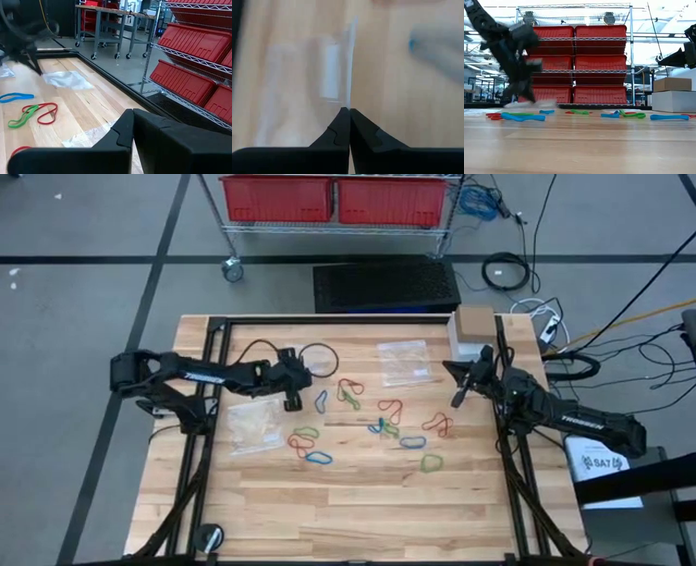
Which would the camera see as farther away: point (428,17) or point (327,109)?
point (327,109)
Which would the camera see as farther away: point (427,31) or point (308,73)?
point (308,73)
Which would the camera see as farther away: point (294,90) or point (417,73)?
point (294,90)
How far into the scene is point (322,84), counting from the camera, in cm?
16.3 cm
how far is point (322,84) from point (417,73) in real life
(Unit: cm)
8.9 cm
